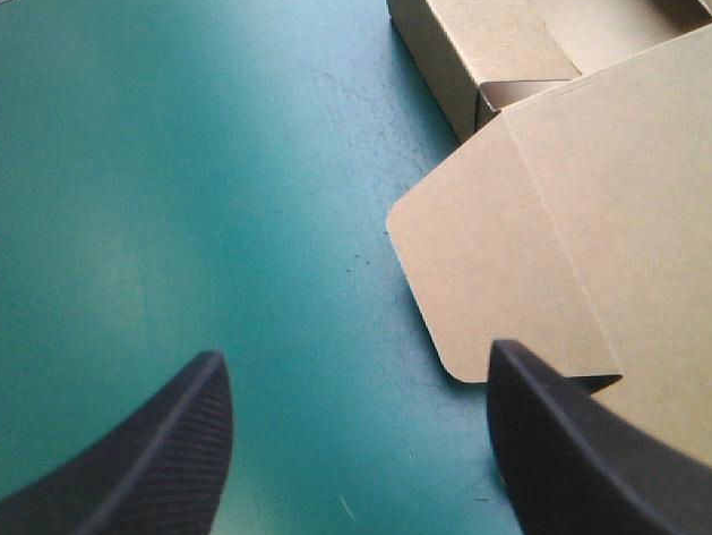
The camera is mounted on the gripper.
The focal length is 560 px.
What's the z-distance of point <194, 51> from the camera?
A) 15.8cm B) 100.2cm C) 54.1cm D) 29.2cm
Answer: C
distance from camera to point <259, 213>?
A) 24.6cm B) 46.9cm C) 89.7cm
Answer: B
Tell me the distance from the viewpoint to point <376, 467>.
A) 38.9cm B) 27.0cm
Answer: A
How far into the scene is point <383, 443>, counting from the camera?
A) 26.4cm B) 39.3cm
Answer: B
